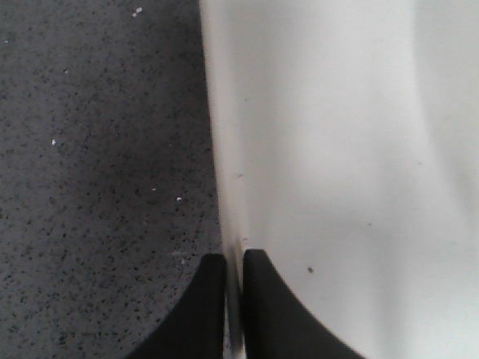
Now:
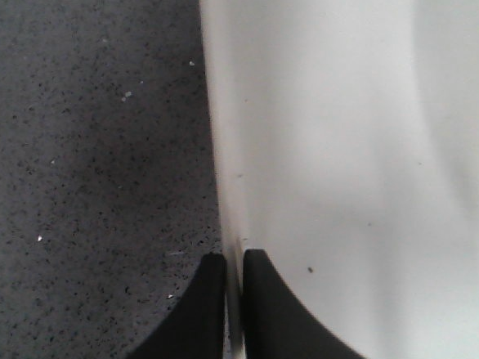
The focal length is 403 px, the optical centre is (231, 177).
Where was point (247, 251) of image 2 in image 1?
on the gripper
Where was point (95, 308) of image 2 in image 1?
[106, 207]
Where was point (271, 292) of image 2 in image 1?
on the gripper
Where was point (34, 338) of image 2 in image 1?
[48, 234]
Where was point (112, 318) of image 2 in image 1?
[123, 216]
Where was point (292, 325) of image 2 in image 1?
on the gripper
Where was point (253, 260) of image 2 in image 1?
on the gripper
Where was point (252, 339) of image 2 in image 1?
on the gripper
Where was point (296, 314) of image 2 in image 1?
on the gripper
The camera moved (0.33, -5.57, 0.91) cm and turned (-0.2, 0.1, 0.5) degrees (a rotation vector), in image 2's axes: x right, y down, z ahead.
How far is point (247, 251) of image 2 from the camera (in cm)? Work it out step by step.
Match in image 1: it moves with the camera, so can't triangulate
Depth ≈ 11.5 cm
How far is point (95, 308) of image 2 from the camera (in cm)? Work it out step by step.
Match in image 1: (106, 207)
Lens distortion: small
With the camera's turn undone = (106, 207) rotated by (0.2, -0.1, -0.5) degrees = (106, 207)
Disparity in y = 207 − 308 = -101 px
Pixels from centre = 207 − 177 = 30 px
Depth = (focal length × move down − pixels from centre × move ahead) / disparity = (403 × (-5.57) − 30 × 0.91) / (-101) = (-2244.71 − 27.3) / (-101) = -2272.01 / (-101) = 22.5 cm
